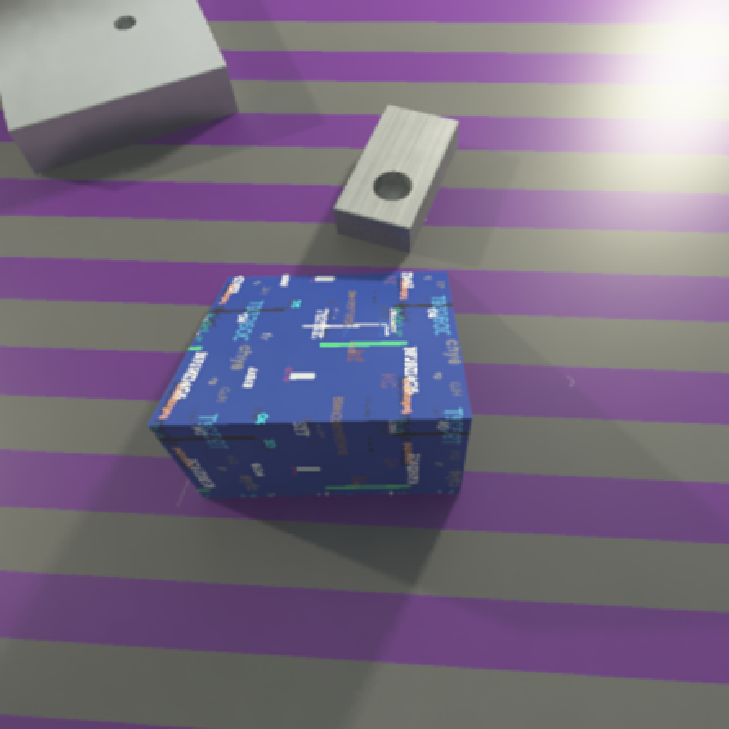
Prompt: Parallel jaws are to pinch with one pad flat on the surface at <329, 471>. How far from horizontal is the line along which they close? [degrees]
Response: About 0°

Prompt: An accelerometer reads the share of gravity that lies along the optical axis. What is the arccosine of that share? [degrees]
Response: About 30°

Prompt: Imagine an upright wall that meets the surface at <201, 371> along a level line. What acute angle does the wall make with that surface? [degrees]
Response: About 58°

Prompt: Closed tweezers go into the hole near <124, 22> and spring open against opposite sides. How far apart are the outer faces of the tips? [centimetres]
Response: About 1.1cm

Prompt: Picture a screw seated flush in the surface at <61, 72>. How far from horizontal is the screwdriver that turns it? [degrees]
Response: About 90°

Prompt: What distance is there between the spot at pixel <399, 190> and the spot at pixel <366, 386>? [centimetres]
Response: About 12.5cm

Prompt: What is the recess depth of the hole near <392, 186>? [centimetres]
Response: About 0.7cm

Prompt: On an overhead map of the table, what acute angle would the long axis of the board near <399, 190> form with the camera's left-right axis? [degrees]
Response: About 69°

